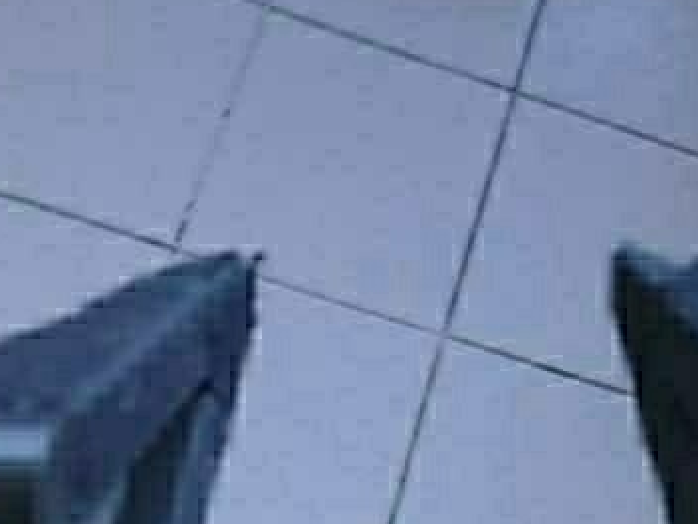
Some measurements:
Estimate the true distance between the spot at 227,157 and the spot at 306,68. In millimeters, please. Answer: 130 mm
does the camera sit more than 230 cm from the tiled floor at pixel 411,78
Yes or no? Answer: no
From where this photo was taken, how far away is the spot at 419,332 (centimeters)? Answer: 134.3 cm
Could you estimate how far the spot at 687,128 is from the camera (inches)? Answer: 55.6 in
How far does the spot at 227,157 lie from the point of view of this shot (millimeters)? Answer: 1368 mm
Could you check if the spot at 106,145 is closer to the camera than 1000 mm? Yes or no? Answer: no
